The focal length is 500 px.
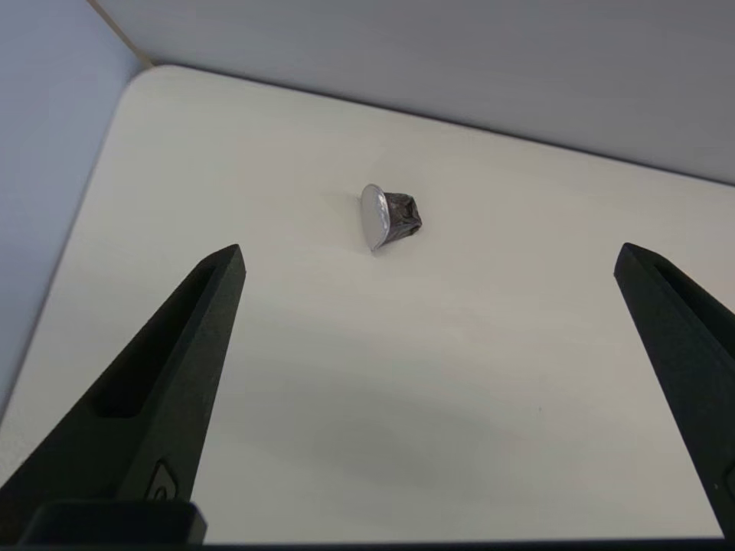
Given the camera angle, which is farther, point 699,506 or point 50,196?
point 50,196

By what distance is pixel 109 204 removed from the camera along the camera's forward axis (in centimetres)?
30.8

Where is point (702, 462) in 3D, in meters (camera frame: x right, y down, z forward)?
(0.059, 0.033, 0.082)

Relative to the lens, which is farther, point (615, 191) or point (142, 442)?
point (615, 191)

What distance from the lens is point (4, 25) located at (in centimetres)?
23.9

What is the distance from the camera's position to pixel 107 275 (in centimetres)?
30.0

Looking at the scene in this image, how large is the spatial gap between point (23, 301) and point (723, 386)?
1.074 feet

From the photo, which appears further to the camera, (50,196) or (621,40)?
(50,196)

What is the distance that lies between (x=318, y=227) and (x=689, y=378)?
0.229 metres

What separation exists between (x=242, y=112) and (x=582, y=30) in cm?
20.1

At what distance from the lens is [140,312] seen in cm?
29.3

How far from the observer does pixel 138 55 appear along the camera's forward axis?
1.050 ft

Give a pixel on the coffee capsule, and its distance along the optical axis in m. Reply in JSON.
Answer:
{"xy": [389, 215], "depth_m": 0.260}

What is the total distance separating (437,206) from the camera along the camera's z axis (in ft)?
0.947

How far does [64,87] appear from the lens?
27.5 centimetres

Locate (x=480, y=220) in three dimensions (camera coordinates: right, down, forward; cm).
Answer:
(6.6, -3.2, 28.4)

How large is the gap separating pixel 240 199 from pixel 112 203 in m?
0.079

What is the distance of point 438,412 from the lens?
10.46 inches
